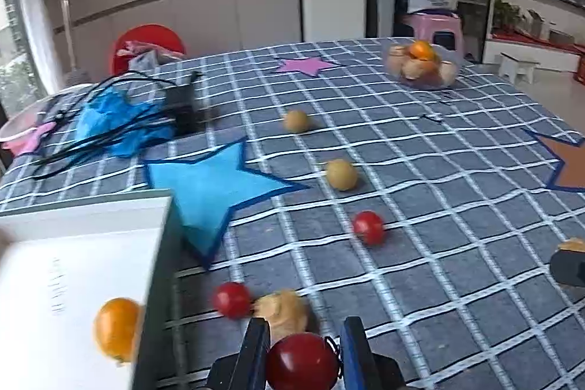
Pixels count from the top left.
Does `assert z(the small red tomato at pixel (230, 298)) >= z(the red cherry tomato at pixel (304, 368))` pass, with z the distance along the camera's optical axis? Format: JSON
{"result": "yes"}
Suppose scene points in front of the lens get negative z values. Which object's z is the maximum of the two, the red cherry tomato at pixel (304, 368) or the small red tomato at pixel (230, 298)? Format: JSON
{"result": "the red cherry tomato"}
